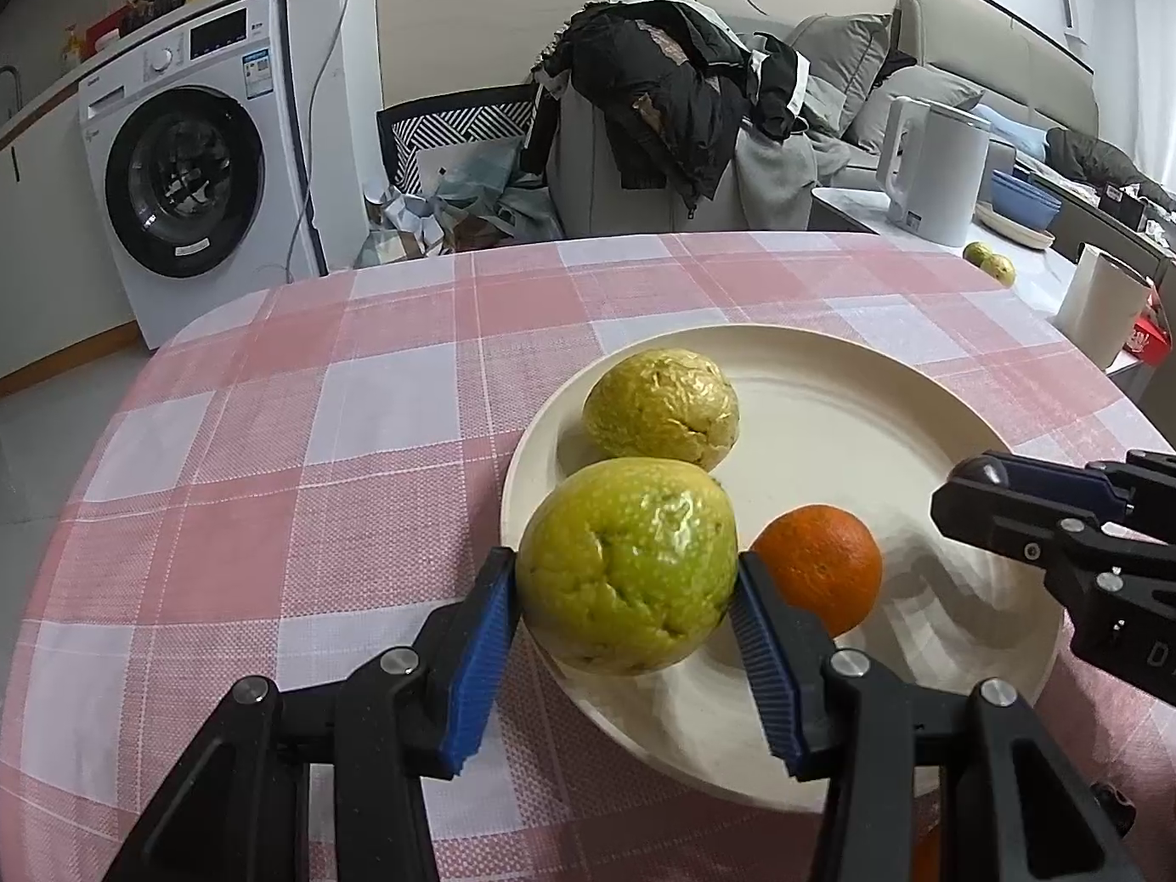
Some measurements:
Q1. Does the green-yellow round fruit at (627, 562) need to move down or up in the image so that it reaches the cream plate at (844, 427)?
A1. Up

Q2. Is the green-yellow round fruit at (627, 562) thinner than 6 centimetres in width?
A2. Yes

Q3. With the green-yellow round fruit at (627, 562) as the destination, does the cream plate at (844, 427) travel closer to the camera or farther from the camera?
A3. Closer

Q4. Which way across the photo must the cream plate at (844, 427) be dragged so that it reaches the pink checked cloth at (291, 485)? Answer right or left.
A4. Left

Q5. Which way must the green-yellow round fruit at (627, 562) move to reach the cream plate at (844, 427), left or right?
A5. Right

Q6. For the green-yellow round fruit at (627, 562) to reach the pink checked cloth at (291, 485), which depth direction relative to the camera is needed: farther or closer?
A6. Farther

Q7. In relation to the pink checked cloth at (291, 485), is the orange at (820, 554) right or left in the image?
A7. Right

